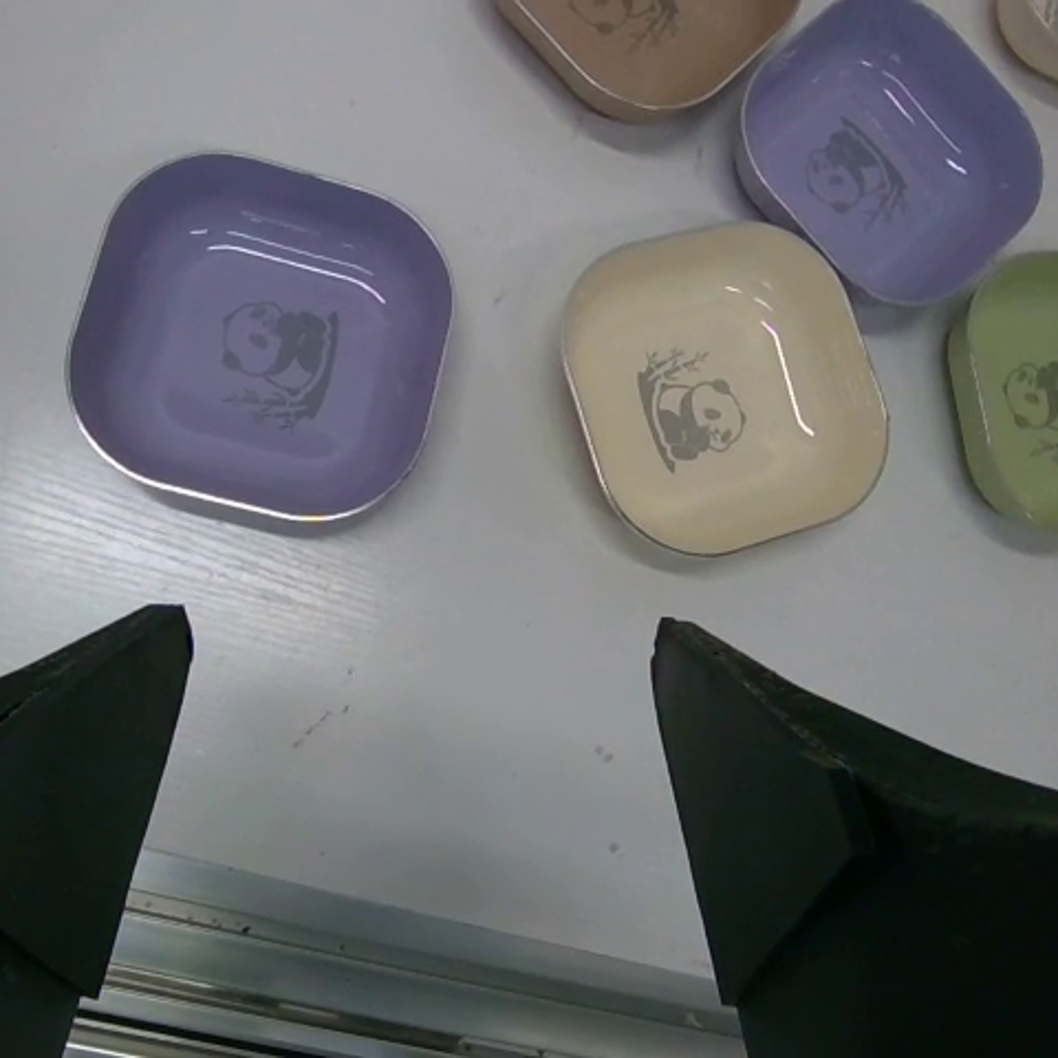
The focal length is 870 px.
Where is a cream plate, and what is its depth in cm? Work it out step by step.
Pixel: (721, 380)
Endpoints: (677, 235), (770, 536)
Size in the image = sqrt((770 - 677)**2 + (536 - 235)**2) = 315 px
Real size ~ 14.6 cm
Distance = focal length * real size / size in the image = 870 * 14.6 / 315 = 40.3 cm
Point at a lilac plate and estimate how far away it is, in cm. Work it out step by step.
Pixel: (261, 336)
Endpoints: (87, 293), (437, 383)
Size in the image = sqrt((437 - 87)**2 + (383 - 293)**2) = 361 px
Real size ~ 14.4 cm
Distance = focal length * real size / size in the image = 870 * 14.4 / 361 = 34.7 cm
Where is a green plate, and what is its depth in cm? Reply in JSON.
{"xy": [1054, 336], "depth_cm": 45.2}
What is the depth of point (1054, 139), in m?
0.471
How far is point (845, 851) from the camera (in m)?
0.078
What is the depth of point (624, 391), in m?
0.403
